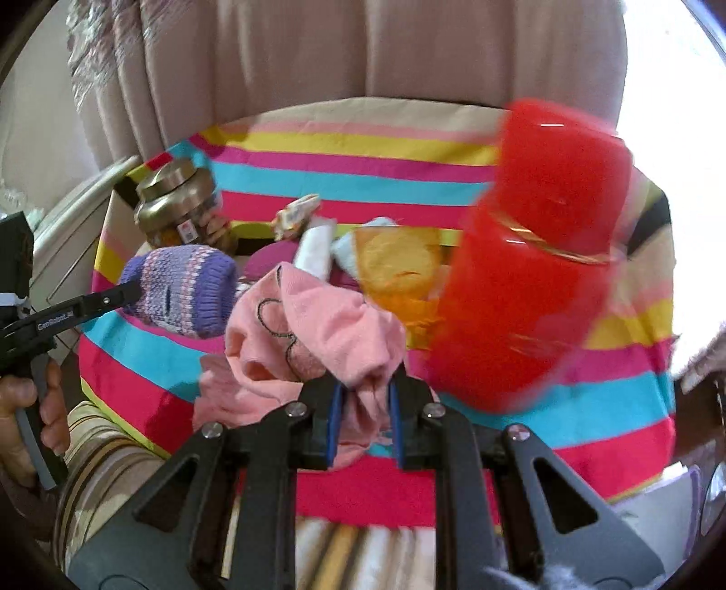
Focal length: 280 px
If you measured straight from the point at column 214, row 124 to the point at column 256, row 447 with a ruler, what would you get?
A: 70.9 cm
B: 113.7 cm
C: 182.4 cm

A

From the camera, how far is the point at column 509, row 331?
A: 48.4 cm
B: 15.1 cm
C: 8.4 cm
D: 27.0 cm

B

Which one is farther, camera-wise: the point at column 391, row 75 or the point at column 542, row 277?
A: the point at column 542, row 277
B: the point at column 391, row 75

B

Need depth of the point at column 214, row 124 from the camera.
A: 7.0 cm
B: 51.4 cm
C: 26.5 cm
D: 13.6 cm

B

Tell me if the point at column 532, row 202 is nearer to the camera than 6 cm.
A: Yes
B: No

B

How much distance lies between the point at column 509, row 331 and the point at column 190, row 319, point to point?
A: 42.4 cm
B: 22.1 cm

B

